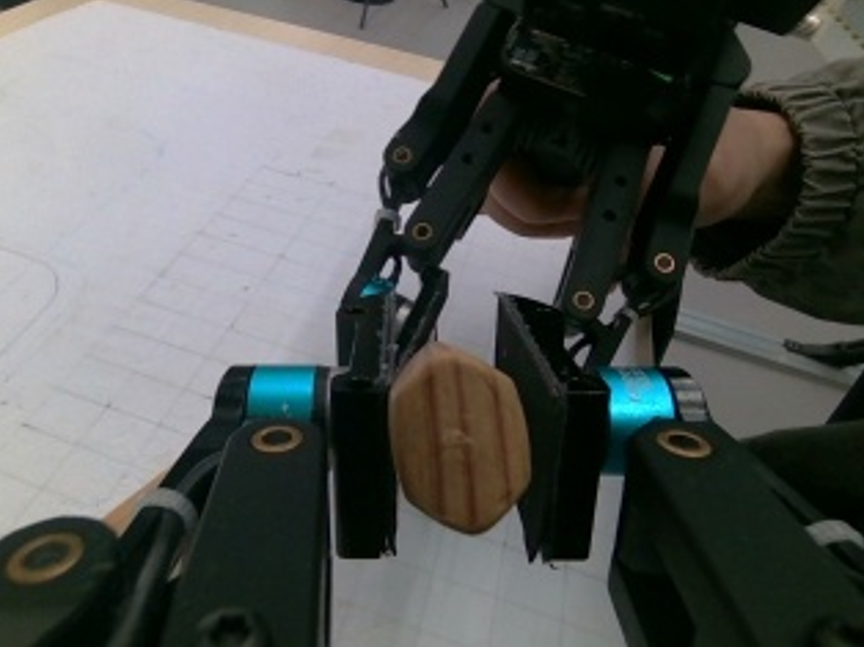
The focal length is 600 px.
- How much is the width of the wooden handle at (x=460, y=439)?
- 1.7 cm, roughly.
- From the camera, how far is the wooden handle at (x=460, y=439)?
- About 7.5 cm.
